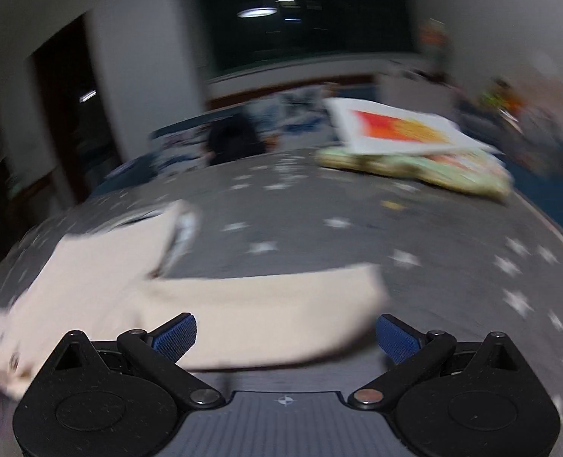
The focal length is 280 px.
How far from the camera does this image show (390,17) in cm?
199.8

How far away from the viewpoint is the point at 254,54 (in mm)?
2254

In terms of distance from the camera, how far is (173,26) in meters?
1.563

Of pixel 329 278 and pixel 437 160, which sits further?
pixel 437 160

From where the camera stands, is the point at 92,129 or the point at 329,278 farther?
the point at 92,129

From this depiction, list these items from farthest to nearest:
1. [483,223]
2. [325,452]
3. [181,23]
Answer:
[181,23] > [483,223] > [325,452]

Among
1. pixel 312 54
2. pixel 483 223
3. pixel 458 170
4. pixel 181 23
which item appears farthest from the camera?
pixel 312 54

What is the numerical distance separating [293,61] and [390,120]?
2157 millimetres

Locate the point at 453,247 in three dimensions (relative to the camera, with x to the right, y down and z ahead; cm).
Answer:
(15.9, 1.6, 22.4)

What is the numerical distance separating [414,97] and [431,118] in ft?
4.379

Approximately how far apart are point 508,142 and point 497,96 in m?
0.432

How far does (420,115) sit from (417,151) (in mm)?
199

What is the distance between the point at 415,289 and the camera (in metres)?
0.195

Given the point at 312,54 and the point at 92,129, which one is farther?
the point at 92,129

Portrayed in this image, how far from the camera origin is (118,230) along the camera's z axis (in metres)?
0.420

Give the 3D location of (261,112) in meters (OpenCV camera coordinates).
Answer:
(-0.129, -0.749, 1.698)

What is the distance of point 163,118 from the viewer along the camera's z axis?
193.5 centimetres

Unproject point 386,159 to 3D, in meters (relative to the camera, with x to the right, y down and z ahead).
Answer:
(0.150, -0.101, 0.377)

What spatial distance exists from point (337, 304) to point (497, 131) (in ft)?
5.359

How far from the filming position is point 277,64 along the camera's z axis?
220.6cm

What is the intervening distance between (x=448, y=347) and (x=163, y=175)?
188.0cm

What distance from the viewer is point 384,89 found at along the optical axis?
5.200 feet

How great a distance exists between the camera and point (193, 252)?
0.310 metres
